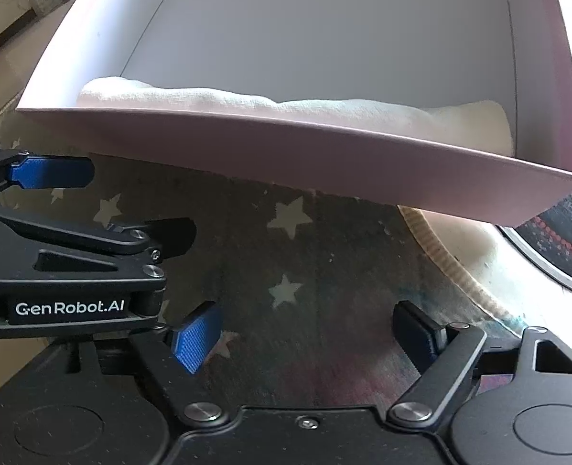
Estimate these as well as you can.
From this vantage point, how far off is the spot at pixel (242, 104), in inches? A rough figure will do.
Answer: ~6 in
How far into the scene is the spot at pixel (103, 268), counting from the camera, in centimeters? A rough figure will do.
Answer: ~9 cm
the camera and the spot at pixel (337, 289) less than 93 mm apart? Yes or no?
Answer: no
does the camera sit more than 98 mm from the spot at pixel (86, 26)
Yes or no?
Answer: yes
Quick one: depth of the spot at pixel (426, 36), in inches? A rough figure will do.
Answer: ~8 in
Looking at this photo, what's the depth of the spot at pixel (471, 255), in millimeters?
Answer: ~164 mm
